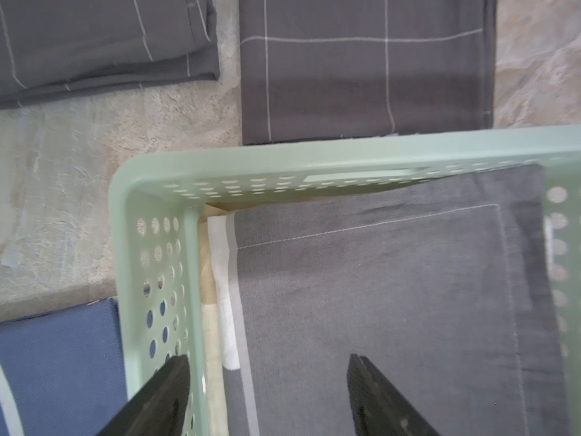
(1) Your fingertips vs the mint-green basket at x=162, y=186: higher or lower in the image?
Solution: The fingertips are lower in the image.
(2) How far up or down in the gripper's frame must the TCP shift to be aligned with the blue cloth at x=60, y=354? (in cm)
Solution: In the gripper's own frame, the vertical correction needed to align with the blue cloth at x=60, y=354 is 7.4 cm down.
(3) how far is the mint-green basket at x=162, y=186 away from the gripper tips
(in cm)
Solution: Looks like 9.0 cm.
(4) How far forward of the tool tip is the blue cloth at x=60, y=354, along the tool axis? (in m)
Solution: I'd say 0.055 m.
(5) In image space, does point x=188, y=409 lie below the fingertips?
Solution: Yes.
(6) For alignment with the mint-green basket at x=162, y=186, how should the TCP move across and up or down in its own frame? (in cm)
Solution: The gripper should go 5.6 cm left and 4.4 cm up.
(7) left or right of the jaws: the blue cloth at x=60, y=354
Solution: Easy: left.
